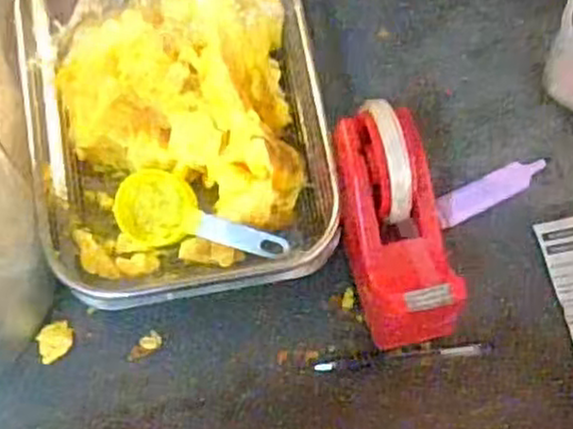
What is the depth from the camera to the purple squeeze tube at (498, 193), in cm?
57.9
